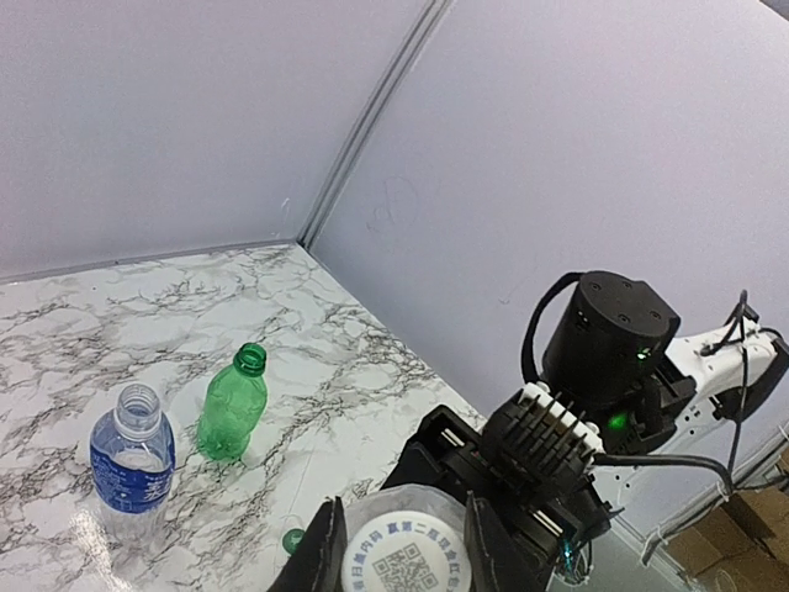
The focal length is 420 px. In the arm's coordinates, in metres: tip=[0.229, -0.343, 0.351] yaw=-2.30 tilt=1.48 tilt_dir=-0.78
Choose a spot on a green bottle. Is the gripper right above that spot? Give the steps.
Green bottle: at (237, 397)
Where the gripper would land: (406, 520)
Gap right in the picture ≈ -0.054 m
Gap up in the picture ≈ 0.218 m
Picture right, in the arm's axes = (cos(yaw), sin(yaw)) = (cos(-2.30), sin(-2.30)) = (-0.666, -0.746)
Picture up, in the arm's axes = (-sin(yaw), cos(yaw)) = (0.746, -0.666)
Move = gap right * picture right + gap up * picture up = -0.054 * (-0.666, -0.746) + 0.218 * (0.746, -0.666) = (0.199, -0.105) m
Goal = tip + move = (0.229, -0.343) + (0.199, -0.105) = (0.428, -0.448) m
Length of the move = sqrt(0.199^2 + (-0.105)^2) = 0.225 m
Lined up (within 0.02 m)? 0.225 >= 0.02, so no
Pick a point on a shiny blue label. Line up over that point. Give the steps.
Shiny blue label: at (127, 490)
Where the gripper would land: (406, 520)
Gap right in the picture ≈ -0.100 m
Gap up in the picture ≈ 0.071 m
Picture right, in the arm's axes = (cos(yaw), sin(yaw)) = (cos(-2.30), sin(-2.30)) = (-0.666, -0.746)
Picture up, in the arm's axes = (-sin(yaw), cos(yaw)) = (0.746, -0.666)
Move = gap right * picture right + gap up * picture up = -0.100 * (-0.666, -0.746) + 0.071 * (0.746, -0.666) = (0.120, 0.027) m
Goal = tip + move = (0.229, -0.343) + (0.120, 0.027) = (0.349, -0.316) m
Length of the move = sqrt(0.120^2 + 0.027^2) = 0.123 m
Already lined up (within 0.02 m)? 0.123 >= 0.02, so no
